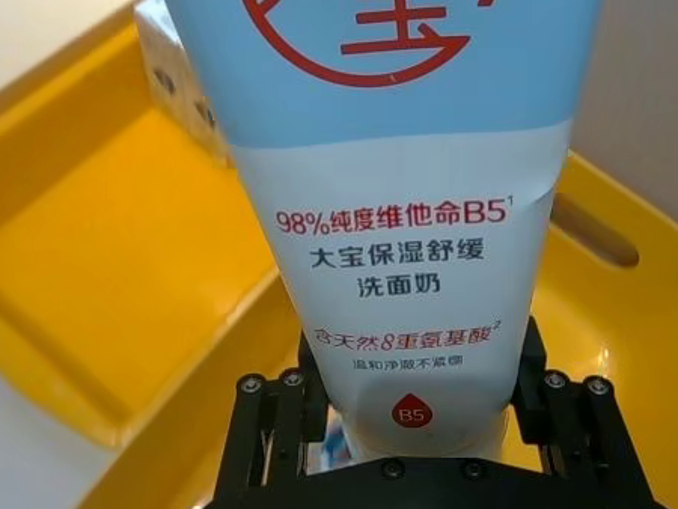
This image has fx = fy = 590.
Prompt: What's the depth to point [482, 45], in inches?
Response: roughly 3.2in

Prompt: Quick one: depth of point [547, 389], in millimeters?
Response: roughly 146mm

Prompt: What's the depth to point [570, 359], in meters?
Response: roughly 0.381m

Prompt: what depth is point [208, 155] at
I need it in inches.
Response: roughly 16.0in

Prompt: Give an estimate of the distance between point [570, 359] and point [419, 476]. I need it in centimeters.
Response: roughly 29.5cm

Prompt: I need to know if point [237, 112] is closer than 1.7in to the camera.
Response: no

